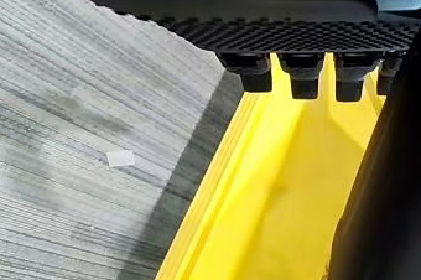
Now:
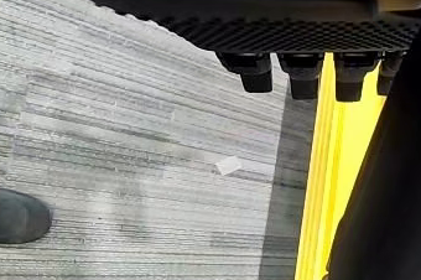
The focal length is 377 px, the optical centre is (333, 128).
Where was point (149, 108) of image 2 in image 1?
[49, 76]
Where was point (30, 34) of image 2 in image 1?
out of view
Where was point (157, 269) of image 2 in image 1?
[0, 247]
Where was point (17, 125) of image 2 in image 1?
out of view
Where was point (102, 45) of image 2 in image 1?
out of view
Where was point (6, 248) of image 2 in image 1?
out of view
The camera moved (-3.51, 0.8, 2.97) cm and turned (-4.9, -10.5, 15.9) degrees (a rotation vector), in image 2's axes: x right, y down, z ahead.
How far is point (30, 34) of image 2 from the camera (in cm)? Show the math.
Match in image 1: out of view, so can't triangulate
Depth by eye ≈ 52.6 cm
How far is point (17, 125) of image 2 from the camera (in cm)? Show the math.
Match in image 1: out of view, so can't triangulate
Depth by eye ≈ 51.3 cm
